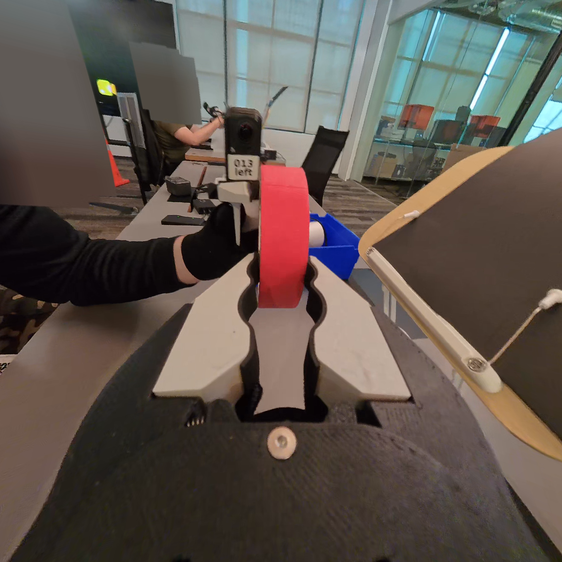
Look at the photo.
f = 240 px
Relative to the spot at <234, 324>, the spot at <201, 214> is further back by eight hundred fifteen millimetres.
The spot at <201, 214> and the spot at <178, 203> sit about one hundred forty-eight millimetres from each other.
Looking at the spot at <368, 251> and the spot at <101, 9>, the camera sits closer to the spot at <368, 251>.
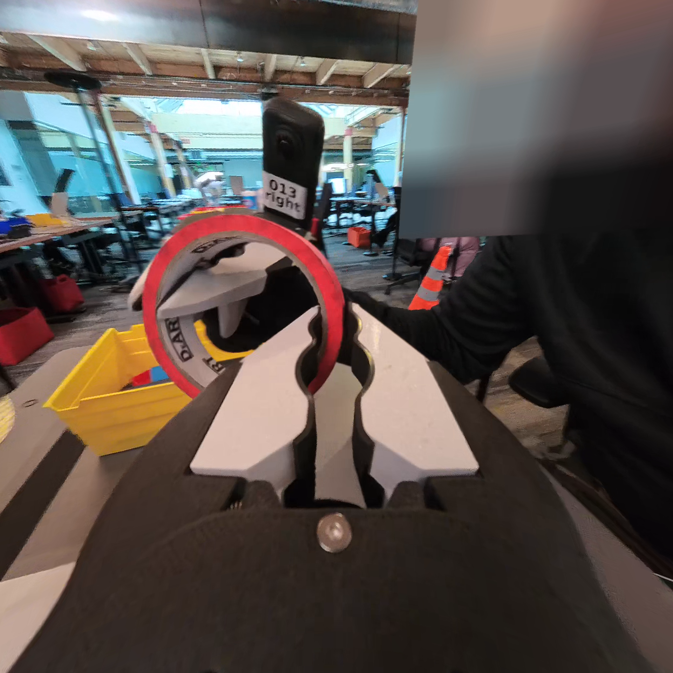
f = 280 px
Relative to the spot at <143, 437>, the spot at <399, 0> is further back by two thousand five hundred fifty-five millimetres.
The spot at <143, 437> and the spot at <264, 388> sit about four hundred one millimetres from each other.
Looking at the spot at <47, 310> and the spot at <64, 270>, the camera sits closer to the spot at <47, 310>.
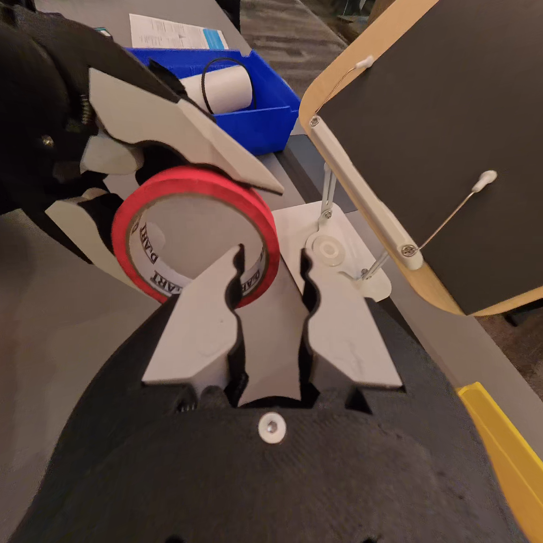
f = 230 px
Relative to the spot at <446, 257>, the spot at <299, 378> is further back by ninety-eight millimetres.
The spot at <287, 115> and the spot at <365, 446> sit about five hundred fifteen millimetres from each other.
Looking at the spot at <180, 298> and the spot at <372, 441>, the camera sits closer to the spot at <372, 441>.
